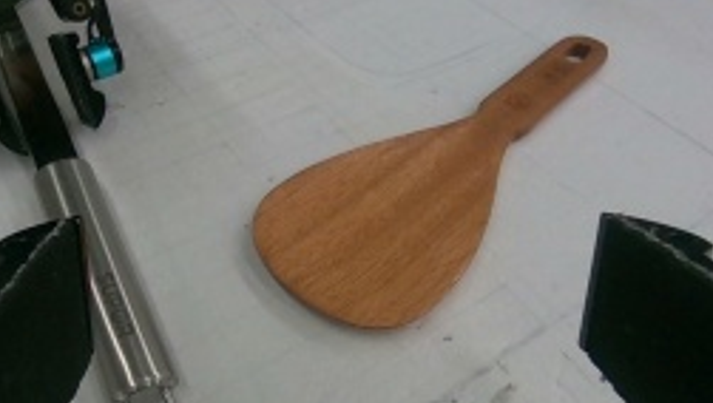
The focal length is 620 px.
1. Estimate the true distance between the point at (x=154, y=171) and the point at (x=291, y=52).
103 millimeters
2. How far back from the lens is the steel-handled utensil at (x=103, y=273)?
194 millimeters
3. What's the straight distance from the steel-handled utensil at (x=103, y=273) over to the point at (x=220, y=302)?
40 millimeters
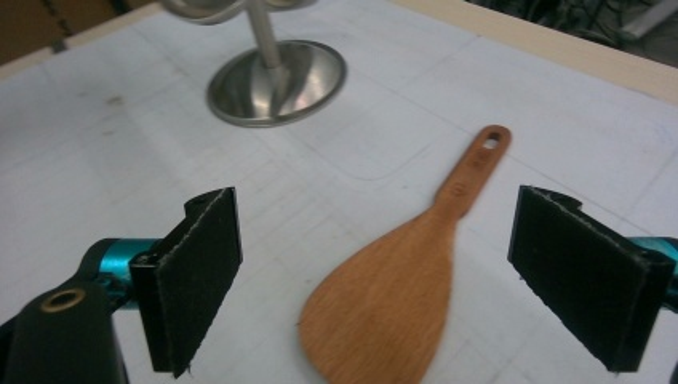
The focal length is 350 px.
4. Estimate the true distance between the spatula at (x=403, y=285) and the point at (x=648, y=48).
1696 millimeters
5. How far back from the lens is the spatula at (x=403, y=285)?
204 millimeters
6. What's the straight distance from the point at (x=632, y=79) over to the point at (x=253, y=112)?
341 millimeters
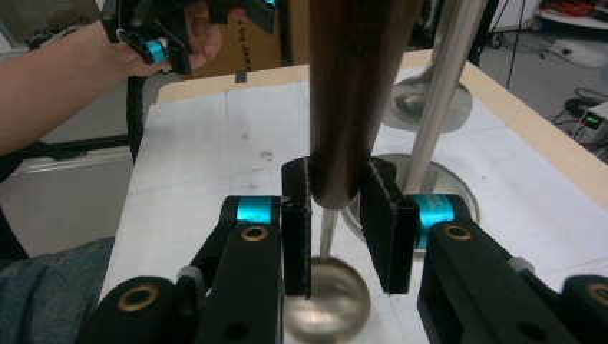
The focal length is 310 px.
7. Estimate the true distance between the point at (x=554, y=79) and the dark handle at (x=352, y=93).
2249 millimeters
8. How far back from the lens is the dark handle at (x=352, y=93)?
64 millimeters
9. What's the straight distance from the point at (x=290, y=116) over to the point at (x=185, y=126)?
153 millimeters
